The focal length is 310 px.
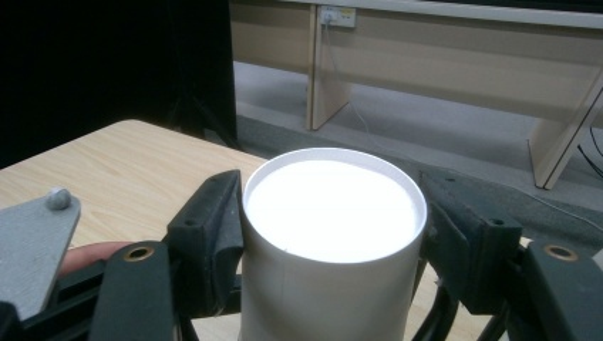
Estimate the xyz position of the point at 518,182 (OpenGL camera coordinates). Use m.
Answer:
(0.933, -0.046, -1.311)

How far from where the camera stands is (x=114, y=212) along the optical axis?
1.007 feet

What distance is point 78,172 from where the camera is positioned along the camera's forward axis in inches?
14.23

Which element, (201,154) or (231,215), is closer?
(231,215)

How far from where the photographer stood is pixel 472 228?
72 mm

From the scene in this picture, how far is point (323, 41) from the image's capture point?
1.459 m

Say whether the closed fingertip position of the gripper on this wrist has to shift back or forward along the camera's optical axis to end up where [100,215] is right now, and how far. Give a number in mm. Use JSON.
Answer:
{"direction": "forward", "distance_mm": 191}

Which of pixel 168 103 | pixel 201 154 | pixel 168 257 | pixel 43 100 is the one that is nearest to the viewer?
pixel 168 257

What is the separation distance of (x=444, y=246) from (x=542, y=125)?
68.00 inches

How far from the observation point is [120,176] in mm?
356

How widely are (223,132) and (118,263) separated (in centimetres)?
139.4

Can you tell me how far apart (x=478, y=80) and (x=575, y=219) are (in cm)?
63.4

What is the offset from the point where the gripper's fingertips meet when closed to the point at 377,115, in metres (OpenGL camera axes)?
(0.442, 0.337, -1.694)

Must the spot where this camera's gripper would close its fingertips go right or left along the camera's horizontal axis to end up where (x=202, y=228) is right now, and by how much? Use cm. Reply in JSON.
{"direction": "left", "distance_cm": 3.0}

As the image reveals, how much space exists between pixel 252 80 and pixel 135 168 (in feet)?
6.667

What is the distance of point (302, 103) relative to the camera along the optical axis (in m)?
1.957

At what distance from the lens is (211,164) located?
1.252ft

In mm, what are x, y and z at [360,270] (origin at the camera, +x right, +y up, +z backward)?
(14, -23, -72)

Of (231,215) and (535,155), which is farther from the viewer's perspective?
(535,155)

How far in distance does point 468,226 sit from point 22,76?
131.1 cm

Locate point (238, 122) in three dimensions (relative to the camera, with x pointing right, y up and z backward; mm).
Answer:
(-346, 272, -1716)

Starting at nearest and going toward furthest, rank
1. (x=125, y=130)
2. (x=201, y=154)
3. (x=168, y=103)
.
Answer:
(x=201, y=154)
(x=125, y=130)
(x=168, y=103)

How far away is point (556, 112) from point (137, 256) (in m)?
1.459

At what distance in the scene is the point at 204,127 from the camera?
1.421m

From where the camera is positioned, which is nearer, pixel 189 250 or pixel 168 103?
pixel 189 250

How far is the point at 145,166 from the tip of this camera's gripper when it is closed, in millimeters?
327

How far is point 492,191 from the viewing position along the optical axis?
1.280 m
